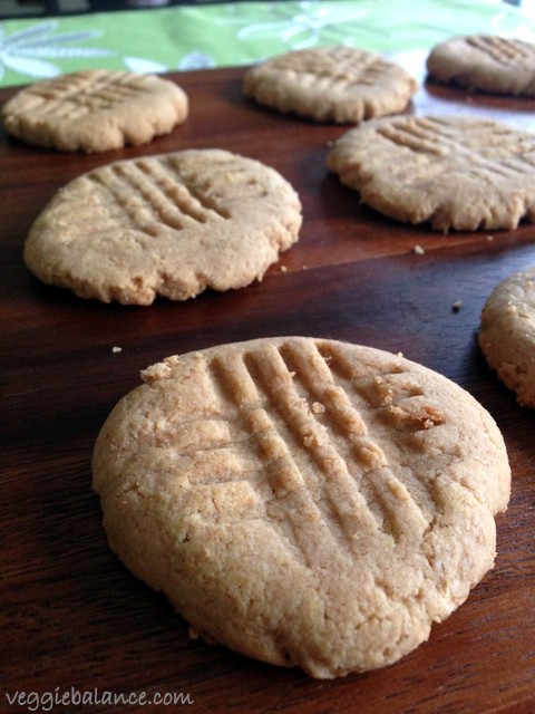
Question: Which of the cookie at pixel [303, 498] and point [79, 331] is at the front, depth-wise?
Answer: the cookie at pixel [303, 498]

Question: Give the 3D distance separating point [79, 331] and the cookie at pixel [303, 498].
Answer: 7.1 centimetres

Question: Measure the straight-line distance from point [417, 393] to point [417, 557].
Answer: 3.5 centimetres

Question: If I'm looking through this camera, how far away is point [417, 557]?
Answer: 16.4 centimetres

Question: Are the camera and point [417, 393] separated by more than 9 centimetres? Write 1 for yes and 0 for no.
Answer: 1

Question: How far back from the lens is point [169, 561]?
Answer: 16.6 centimetres

